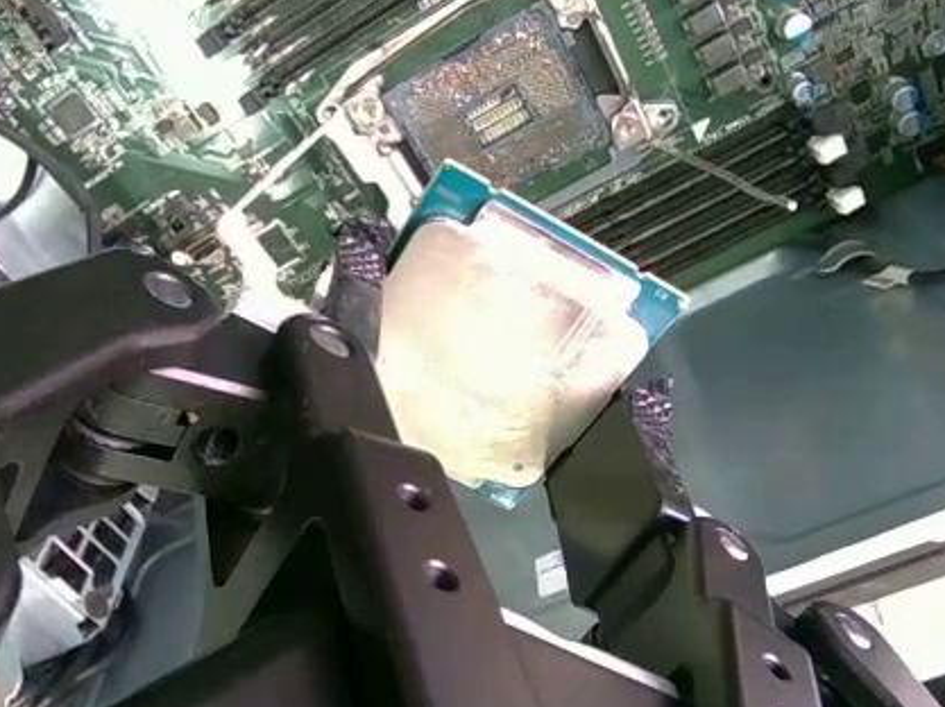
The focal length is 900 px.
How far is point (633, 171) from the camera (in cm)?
30.3
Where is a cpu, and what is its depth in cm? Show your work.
Position in the image: (524, 359)
Edge pixels: (386, 275), (603, 407)
Apparent size = √((603 − 386)² + (407 − 275)²) = 254 px
Physical size ≈ 4.2 cm
Depth = focal length × physical size / apparent size = 900 × 4.2 / 254 = 14.9 cm
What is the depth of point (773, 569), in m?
0.210
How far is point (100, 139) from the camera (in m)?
0.303
